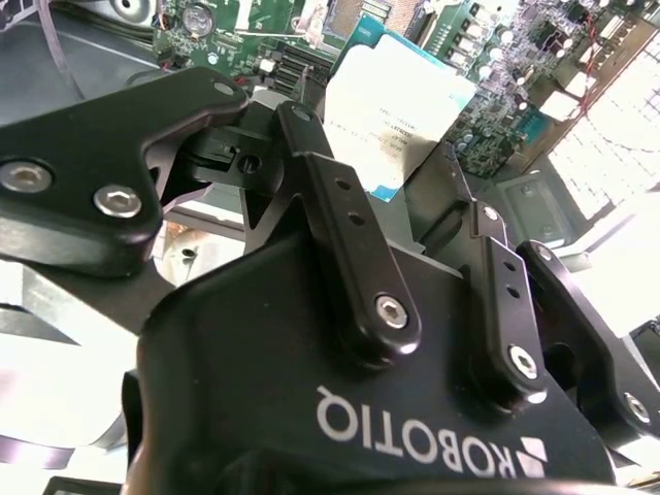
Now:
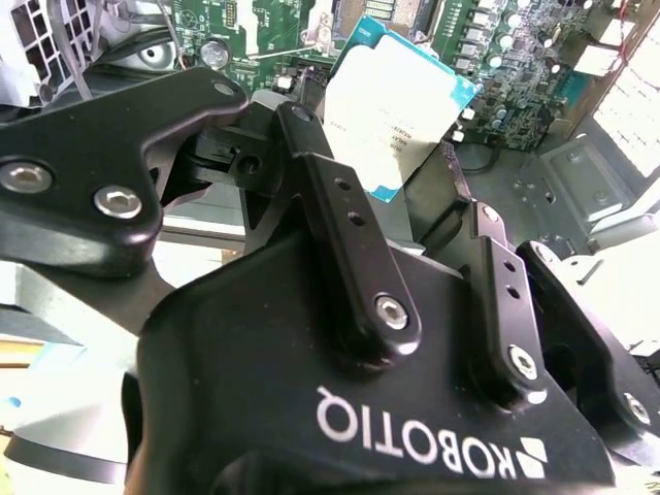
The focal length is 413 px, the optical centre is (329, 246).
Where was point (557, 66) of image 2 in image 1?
[524, 104]
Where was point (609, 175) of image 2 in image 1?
[557, 212]
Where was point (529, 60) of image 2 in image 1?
[501, 93]
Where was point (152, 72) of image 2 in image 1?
[123, 24]
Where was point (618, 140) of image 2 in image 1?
[567, 182]
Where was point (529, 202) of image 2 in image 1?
hidden
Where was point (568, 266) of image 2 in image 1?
hidden
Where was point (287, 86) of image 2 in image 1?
[268, 69]
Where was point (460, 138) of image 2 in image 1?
hidden
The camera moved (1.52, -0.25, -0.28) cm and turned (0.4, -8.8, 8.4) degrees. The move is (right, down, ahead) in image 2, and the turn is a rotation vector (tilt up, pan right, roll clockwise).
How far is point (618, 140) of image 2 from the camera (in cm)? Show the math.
Match in image 1: (567, 182)
Lens distortion: small
Corrected for the turn = (567, 182) rotated by (-0.4, 8.8, -8.4) degrees = (646, 135)
Disparity in x = 646 - 618 = 28 px
Pixels from centre = 646 - 329 = 317 px
Depth = (focal length * move right - pixels from centre * move ahead) / disparity = (413 * 1.52 - 317 * (-0.28)) / 28 = (627.76 - (-88.76)) / 28 = 716.52 / 28 = 25.6 cm
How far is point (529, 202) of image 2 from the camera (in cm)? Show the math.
Match in image 1: hidden, so can't triangulate
Estimated depth ≈ 30.4 cm
